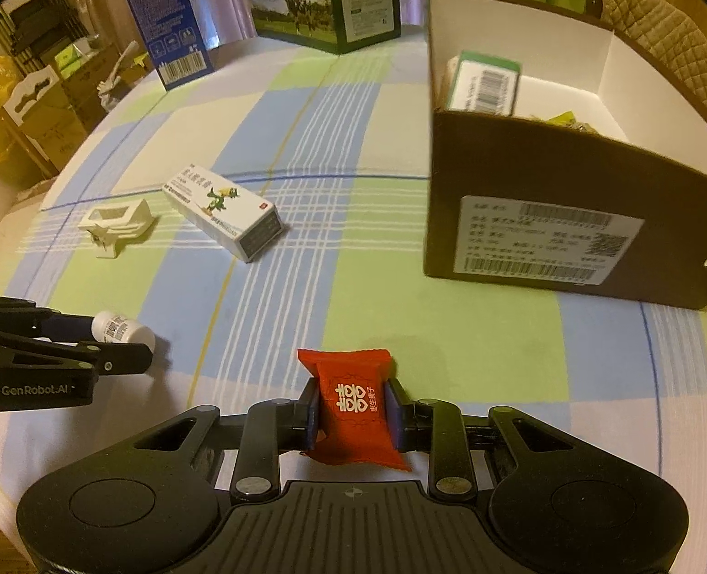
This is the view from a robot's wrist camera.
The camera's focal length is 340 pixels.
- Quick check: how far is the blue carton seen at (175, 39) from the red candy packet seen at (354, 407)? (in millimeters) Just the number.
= 578
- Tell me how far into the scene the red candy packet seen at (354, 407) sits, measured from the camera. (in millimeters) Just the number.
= 126
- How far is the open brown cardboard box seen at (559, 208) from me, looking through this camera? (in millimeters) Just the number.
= 138
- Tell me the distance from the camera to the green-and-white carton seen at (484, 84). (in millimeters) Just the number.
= 127
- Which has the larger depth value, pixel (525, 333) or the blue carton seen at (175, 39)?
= blue carton seen at (175, 39)
